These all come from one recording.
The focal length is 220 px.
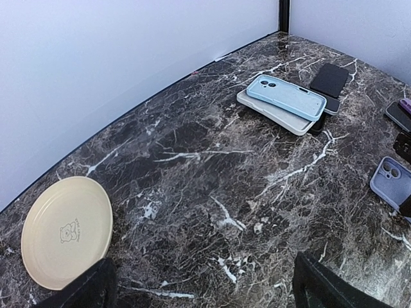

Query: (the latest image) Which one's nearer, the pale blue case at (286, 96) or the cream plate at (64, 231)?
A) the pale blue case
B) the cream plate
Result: B
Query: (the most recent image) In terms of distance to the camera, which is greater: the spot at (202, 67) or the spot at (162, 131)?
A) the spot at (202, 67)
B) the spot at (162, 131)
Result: A
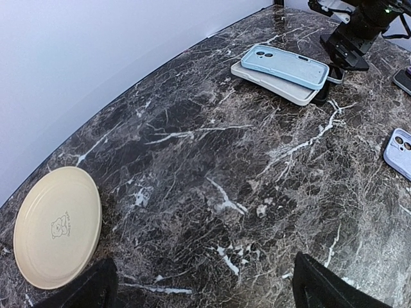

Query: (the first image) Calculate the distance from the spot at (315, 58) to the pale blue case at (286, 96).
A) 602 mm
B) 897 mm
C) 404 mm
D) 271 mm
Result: D
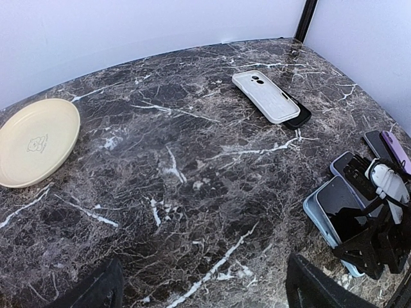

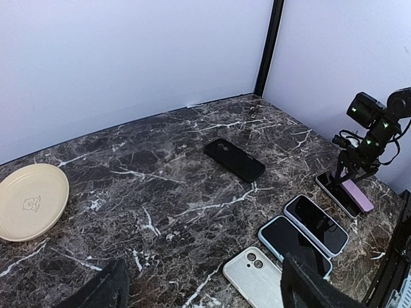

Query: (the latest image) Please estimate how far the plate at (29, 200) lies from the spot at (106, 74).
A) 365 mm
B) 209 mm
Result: A
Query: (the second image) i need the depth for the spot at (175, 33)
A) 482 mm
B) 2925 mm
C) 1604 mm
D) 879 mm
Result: A
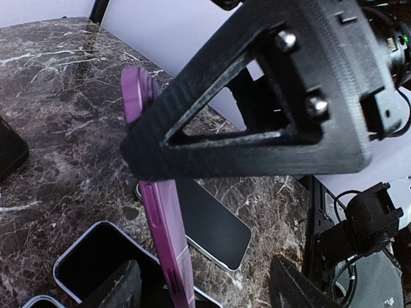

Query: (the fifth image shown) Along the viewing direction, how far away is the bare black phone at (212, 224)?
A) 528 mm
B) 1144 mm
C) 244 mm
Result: C
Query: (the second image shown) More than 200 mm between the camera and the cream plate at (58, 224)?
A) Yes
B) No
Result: A
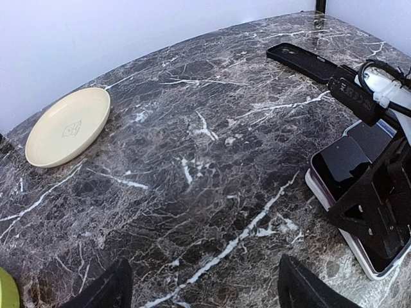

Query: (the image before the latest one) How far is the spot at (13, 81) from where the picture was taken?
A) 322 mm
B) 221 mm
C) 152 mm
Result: B
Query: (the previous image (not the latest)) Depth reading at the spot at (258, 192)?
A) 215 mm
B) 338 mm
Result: B
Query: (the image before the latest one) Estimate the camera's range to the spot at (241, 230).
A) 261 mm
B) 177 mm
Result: A
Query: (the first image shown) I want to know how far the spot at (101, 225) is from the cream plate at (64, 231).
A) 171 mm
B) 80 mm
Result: B
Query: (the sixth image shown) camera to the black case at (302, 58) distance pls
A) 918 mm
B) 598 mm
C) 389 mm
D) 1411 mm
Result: C
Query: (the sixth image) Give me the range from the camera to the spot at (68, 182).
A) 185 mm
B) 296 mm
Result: B
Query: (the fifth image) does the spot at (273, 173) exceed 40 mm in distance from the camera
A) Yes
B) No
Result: A
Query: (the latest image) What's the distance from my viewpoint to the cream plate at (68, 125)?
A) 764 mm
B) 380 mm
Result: B
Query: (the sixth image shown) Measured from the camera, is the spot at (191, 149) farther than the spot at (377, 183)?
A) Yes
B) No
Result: A
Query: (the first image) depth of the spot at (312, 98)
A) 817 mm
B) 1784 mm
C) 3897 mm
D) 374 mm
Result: D
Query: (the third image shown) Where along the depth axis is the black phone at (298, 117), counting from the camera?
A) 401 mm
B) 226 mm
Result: A
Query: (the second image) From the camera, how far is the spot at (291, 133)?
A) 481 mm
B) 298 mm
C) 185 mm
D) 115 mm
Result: B
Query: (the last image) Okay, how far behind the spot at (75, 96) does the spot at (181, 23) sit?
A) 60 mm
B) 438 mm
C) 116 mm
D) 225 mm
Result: C
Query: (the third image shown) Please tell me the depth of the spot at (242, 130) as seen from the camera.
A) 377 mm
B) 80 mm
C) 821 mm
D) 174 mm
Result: A
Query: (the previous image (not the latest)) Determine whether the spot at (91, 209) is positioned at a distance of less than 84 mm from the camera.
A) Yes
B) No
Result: B
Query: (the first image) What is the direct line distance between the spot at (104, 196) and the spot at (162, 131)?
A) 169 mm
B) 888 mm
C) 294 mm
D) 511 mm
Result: A
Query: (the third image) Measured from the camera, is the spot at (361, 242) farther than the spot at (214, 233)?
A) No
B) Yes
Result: A
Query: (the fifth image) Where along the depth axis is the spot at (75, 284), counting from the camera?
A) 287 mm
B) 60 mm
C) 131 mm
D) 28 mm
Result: C
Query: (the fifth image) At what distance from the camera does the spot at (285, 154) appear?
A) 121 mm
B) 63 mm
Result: B
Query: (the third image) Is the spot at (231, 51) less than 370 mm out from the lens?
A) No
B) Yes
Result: A
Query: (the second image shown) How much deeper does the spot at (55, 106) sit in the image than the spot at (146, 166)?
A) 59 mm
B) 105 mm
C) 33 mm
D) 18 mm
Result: A
